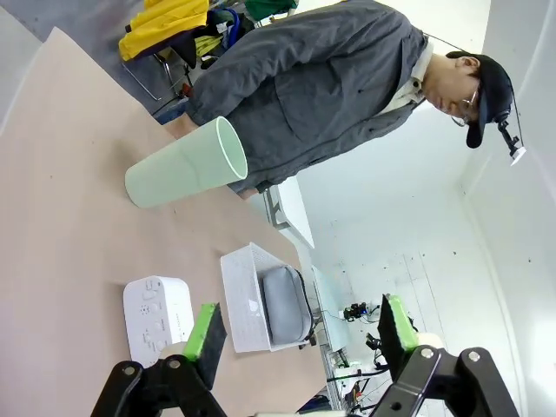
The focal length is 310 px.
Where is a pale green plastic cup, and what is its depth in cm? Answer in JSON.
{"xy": [203, 161], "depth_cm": 37.1}
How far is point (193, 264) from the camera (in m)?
0.522
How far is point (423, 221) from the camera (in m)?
3.564
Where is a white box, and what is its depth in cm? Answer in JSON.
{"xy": [244, 265], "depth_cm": 59.5}
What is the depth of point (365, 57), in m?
0.647
